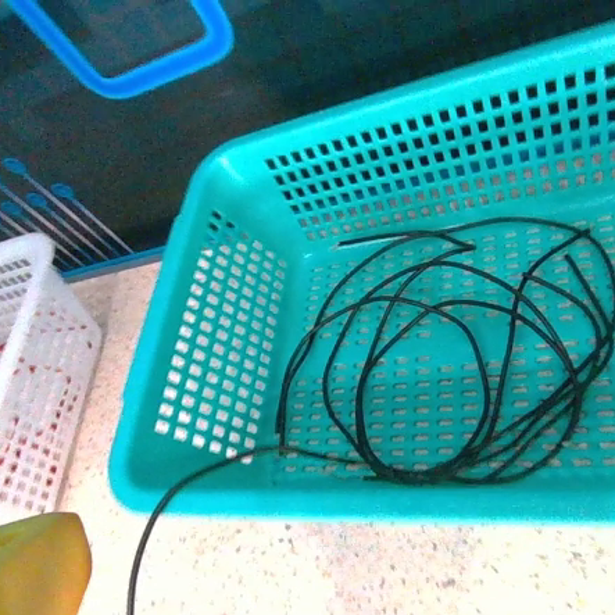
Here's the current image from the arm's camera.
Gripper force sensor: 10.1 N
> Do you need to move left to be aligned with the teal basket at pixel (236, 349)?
Yes
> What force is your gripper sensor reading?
My gripper force sensor reads 10.1 N.
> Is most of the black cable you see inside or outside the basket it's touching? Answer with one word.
Inside
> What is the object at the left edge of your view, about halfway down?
It is a white plastic basket with holes in its sides.
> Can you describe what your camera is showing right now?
A teal perforated plastic basket with loops of thin black cable sits on a pale speckled surface, with part of a white basket at the left and a dark panel with blue markings behind.
